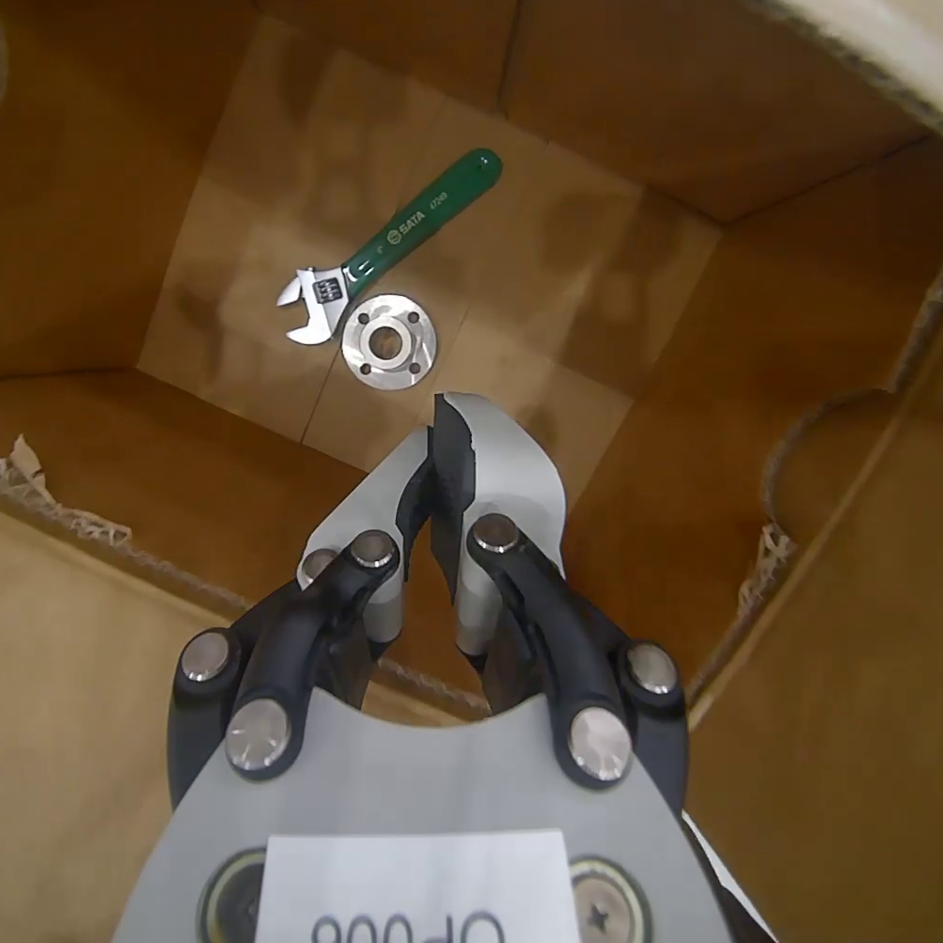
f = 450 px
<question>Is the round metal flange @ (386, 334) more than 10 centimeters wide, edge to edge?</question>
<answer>No.</answer>
